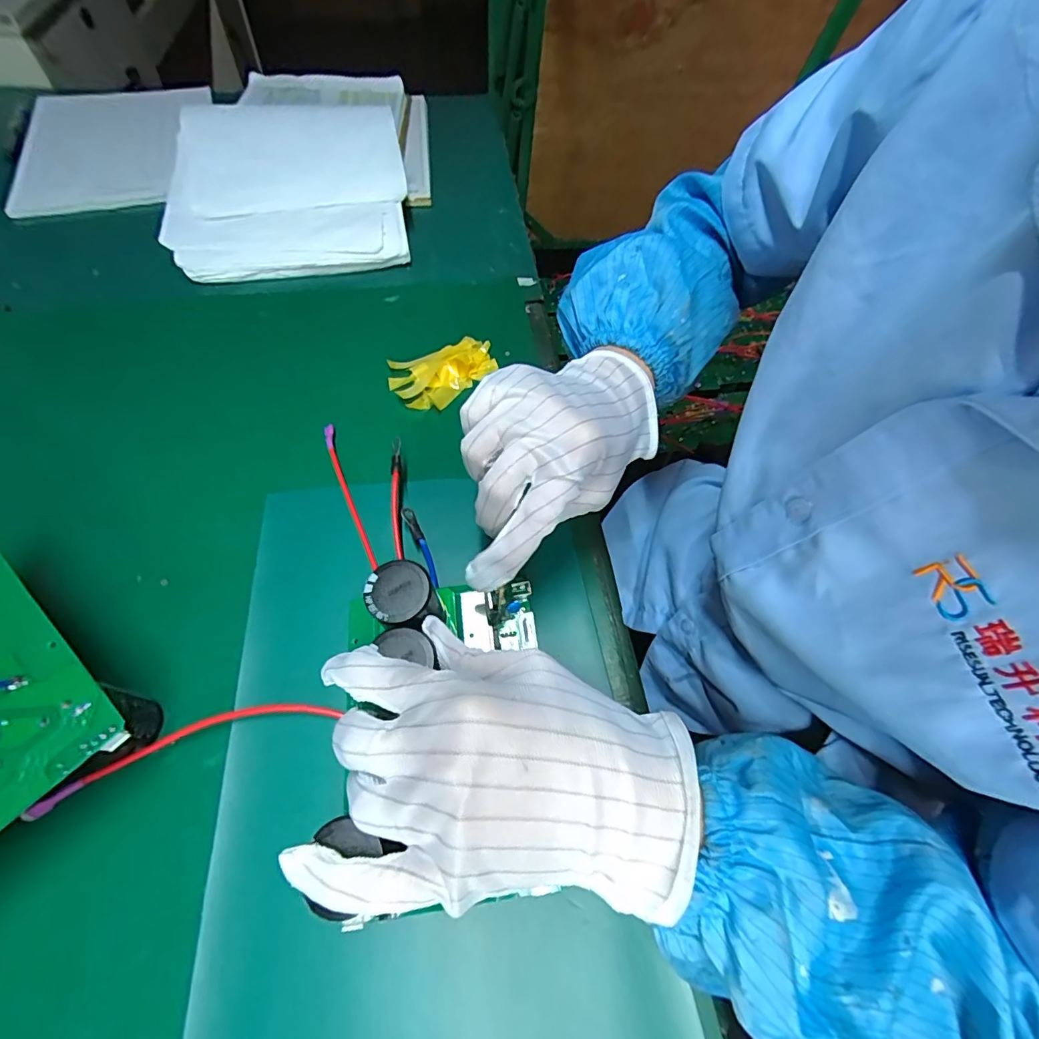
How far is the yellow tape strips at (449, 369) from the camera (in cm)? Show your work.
Endpoints: (391, 391), (494, 359)
Physical size ≈ 9.4 cm
Apparent size = sqrt((494 - 391)^2 + (391 - 359)^2) = 108 px
Focal length ≈ 490 px
Depth = focal length * physical size / apparent size = 490 * 9.4 / 108 = 42.6 cm
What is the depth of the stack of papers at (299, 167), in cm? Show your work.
Endpoints: (169, 187), (408, 185)
Physical size ≈ 24.4 cm
Apparent size = sqrt((408 - 169)^2 + (187 - 185)^2) = 239 px
Depth = focal length * physical size / apparent size = 490 * 24.4 / 239 = 50.0 cm
